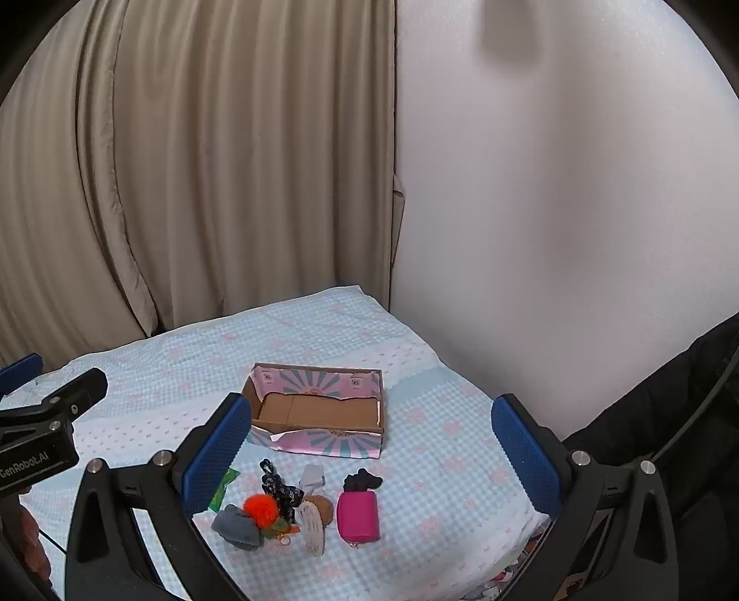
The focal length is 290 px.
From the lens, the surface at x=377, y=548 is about 373 mm away.
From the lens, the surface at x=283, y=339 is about 877 mm away.
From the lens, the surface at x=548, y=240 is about 575 mm away.
